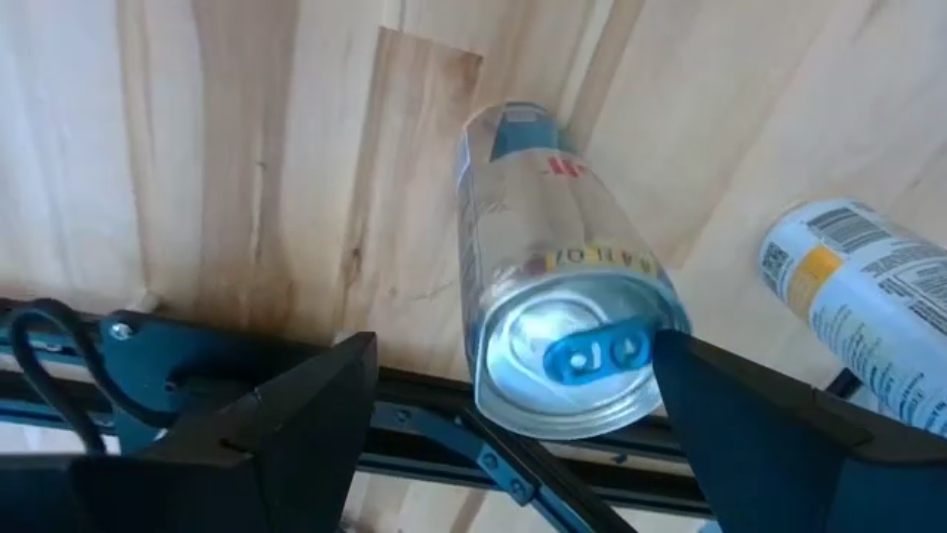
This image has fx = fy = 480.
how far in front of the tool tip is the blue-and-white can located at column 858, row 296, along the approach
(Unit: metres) About 0.08 m.
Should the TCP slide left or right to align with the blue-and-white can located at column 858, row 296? Confirmed: right.
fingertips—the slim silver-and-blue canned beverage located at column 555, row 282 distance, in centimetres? About 2 cm from the slim silver-and-blue canned beverage located at column 555, row 282.
